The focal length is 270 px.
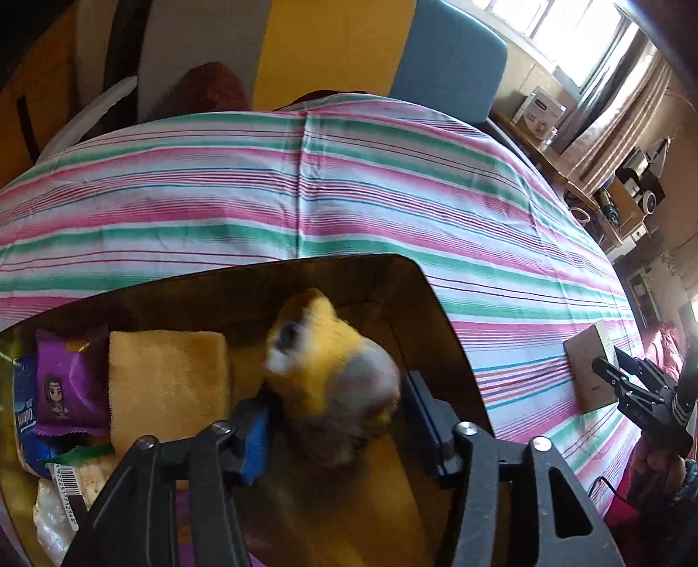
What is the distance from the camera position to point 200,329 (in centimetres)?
13.5

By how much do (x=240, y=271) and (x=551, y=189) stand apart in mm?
828

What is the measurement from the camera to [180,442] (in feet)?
0.221

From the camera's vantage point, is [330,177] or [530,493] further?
[330,177]

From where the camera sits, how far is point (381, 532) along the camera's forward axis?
0.359ft

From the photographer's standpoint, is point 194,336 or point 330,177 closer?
point 194,336

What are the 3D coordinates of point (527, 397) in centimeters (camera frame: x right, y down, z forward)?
(16.0, 8.1, 18.2)

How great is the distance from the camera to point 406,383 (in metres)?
0.099

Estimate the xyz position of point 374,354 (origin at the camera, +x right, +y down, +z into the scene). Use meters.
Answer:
(0.011, 0.017, 0.092)

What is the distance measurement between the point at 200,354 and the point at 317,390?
5.3 centimetres

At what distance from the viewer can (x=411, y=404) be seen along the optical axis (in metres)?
0.092

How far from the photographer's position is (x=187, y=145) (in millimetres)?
208

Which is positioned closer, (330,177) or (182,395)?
(182,395)

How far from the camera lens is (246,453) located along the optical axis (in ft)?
0.219

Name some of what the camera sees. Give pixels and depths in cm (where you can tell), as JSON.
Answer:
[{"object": "purple packet", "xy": [70, 388]}, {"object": "blue tissue pack", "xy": [24, 406]}, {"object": "dark box", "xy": [419, 279], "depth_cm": 12.9}, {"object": "cracker packet", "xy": [87, 473]}, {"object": "yellow sponge", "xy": [168, 384], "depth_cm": 8.9}, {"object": "yellow plush toy", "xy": [327, 367], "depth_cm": 8.7}]

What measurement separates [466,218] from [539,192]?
266 mm

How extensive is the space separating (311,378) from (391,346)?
8.2 cm

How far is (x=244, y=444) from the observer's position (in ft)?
0.223
